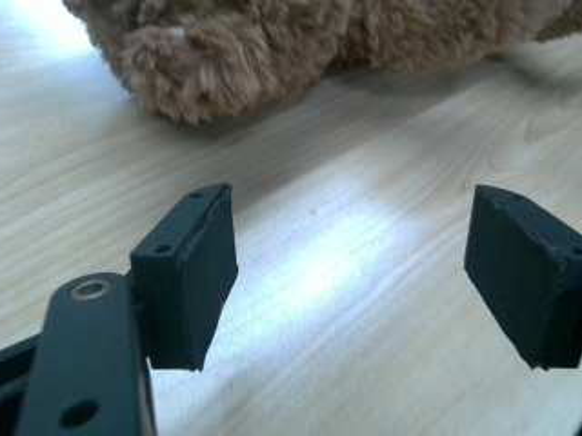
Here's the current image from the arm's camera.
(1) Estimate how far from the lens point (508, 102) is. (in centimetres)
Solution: 25.6 cm
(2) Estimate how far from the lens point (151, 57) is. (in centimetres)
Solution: 18.1 cm
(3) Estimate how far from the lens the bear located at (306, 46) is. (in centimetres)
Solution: 20.6 cm
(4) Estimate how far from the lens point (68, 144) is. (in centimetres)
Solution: 20.1 cm
